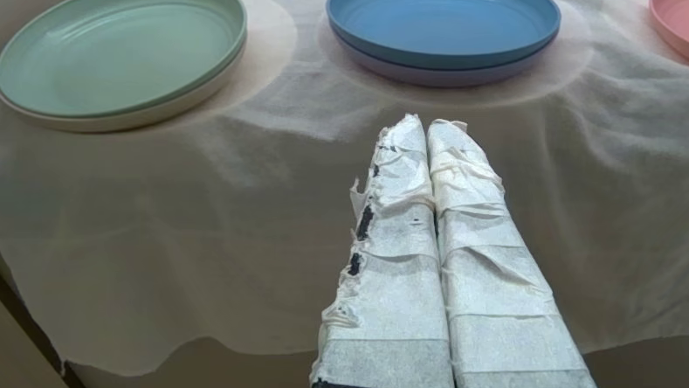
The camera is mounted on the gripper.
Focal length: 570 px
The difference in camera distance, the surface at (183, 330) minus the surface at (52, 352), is -10.2cm.
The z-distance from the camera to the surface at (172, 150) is 40.9cm.
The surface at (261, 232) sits 42.2cm from the camera.
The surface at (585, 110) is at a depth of 42.3cm.
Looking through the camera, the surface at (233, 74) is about 45.5cm away.
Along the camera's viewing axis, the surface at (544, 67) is 43.9cm out.
